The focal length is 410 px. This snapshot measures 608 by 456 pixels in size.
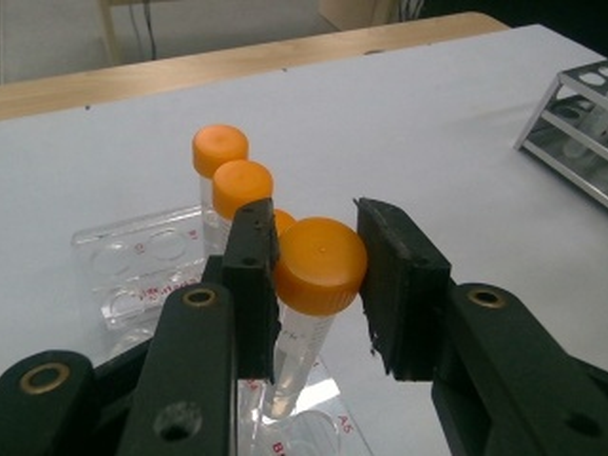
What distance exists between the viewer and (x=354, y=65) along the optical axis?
453mm

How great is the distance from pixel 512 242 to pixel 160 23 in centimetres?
212.5

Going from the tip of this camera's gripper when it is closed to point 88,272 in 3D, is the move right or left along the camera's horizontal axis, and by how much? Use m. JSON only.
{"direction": "left", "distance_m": 0.091}

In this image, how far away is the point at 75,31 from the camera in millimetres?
1870

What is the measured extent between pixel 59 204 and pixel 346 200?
0.20 meters

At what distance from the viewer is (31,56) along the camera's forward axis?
5.533ft

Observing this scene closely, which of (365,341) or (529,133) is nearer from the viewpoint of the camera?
(365,341)

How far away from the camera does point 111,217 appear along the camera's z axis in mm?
271

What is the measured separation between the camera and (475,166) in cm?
35.8

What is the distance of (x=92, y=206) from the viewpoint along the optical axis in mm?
275

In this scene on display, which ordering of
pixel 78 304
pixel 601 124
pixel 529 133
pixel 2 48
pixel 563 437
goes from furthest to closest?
1. pixel 2 48
2. pixel 529 133
3. pixel 601 124
4. pixel 78 304
5. pixel 563 437

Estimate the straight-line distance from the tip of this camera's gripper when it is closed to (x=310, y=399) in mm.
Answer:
62

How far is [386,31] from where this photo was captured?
0.57 metres

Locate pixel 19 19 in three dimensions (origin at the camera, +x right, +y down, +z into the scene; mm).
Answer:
(-1401, -1028, 1905)

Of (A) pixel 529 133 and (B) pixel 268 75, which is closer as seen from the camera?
(A) pixel 529 133

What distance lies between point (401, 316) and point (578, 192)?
339 mm

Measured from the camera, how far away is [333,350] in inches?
9.02

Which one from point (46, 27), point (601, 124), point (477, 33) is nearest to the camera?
point (601, 124)

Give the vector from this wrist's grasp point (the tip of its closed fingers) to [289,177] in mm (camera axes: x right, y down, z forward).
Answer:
(-13, -46, 207)

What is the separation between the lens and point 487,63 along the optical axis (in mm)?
491

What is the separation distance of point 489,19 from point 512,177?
40.5 centimetres

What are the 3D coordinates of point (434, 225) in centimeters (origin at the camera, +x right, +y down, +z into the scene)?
(9.3, -0.2, 30.5)

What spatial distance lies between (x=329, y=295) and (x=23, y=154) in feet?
1.03

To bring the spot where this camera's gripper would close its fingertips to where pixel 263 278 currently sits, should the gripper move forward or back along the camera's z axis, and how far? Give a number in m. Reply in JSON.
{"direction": "back", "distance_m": 0.036}

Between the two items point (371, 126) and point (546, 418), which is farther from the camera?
point (371, 126)

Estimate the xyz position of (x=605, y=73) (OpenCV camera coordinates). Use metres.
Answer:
(0.234, -0.121, 0.338)

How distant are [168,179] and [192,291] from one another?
0.25 meters
